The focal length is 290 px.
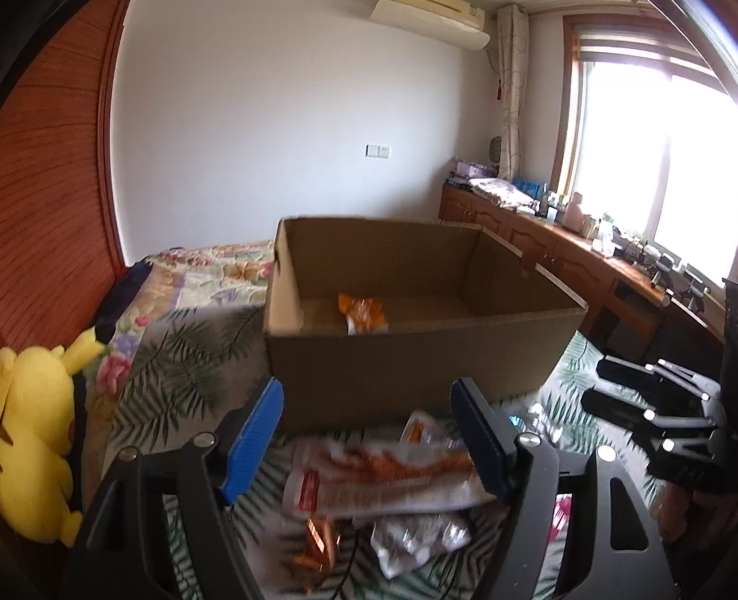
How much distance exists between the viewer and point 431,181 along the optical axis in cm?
210.6

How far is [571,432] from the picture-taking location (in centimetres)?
24.4

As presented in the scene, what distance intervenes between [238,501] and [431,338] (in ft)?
0.637

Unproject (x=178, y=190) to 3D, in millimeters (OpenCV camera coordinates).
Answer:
(-1265, -734, 1521)

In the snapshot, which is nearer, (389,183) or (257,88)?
(257,88)

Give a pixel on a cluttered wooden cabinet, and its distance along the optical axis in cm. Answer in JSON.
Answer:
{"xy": [561, 248], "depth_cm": 121.3}

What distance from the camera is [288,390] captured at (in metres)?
0.191

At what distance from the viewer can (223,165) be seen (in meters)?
1.558

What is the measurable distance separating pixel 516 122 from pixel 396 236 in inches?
76.90

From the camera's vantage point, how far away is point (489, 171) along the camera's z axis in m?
1.877

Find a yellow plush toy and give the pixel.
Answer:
(32, 440)

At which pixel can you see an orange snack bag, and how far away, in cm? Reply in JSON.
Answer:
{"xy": [363, 314], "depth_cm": 37.3}

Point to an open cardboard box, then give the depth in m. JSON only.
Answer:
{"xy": [417, 365], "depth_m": 0.204}

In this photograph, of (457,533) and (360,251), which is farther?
(360,251)

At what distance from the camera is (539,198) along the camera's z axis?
5.203ft

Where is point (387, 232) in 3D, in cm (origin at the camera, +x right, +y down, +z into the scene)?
(2.6, -9.3, 39.1)

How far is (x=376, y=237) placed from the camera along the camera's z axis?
1.283 ft

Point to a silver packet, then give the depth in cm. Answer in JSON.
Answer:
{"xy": [417, 539], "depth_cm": 14.5}

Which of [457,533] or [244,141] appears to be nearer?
[457,533]

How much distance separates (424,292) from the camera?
0.457 metres

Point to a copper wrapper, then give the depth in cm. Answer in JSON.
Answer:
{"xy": [319, 544], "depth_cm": 13.7}

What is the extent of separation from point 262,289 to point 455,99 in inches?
79.07

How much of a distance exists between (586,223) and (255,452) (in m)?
1.814
